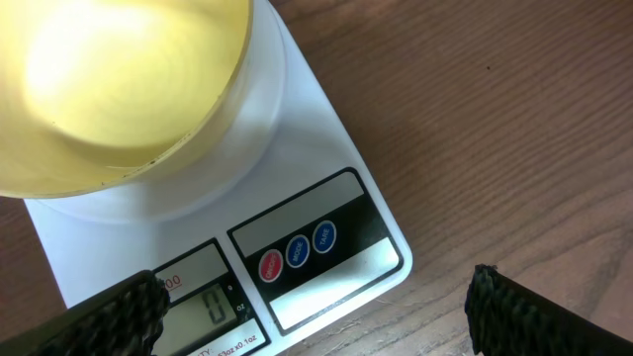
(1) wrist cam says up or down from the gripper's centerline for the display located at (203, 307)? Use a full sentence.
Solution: Seen from the hand camera, aiming at the display located at (203, 307) calls for a shift down.
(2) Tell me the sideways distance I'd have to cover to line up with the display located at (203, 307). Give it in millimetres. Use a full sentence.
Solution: With respect to the gripper tips, the lateral displacement of the display located at (203, 307) is 52 millimeters to the left.
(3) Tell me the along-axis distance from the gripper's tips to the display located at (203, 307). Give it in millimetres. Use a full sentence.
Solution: The approach-axis offset between the TCP and the display located at (203, 307) is 35 millimeters.
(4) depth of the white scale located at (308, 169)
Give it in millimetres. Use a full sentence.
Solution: Relative to the camera, the white scale located at (308, 169) sits at a depth of 155 millimeters.
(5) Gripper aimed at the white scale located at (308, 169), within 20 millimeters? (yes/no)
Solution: yes
